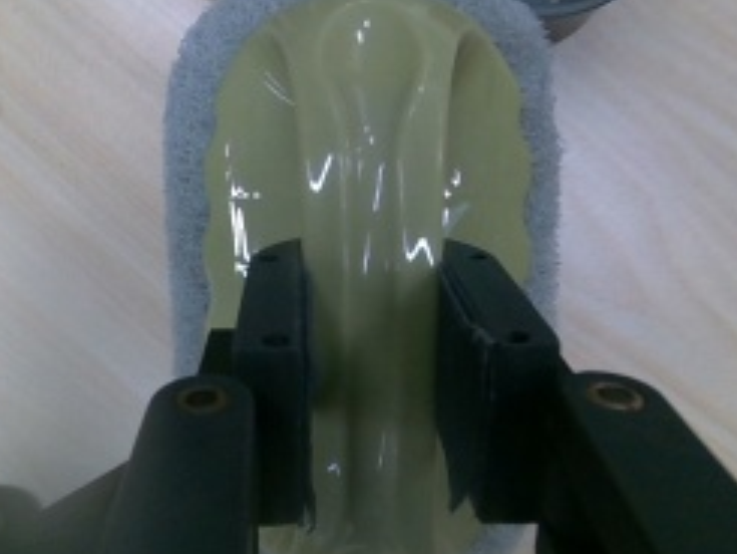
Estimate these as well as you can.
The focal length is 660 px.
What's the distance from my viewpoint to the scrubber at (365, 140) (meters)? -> It's 0.095 m away.
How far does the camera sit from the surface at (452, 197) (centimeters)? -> Estimated at 12.1 cm.
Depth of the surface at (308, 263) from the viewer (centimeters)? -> 9.5 cm, roughly.
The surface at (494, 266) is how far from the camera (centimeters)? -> Estimated at 9.7 cm.
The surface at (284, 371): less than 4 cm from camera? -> No.
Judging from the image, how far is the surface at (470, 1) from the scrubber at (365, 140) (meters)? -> It comes to 0.062 m.
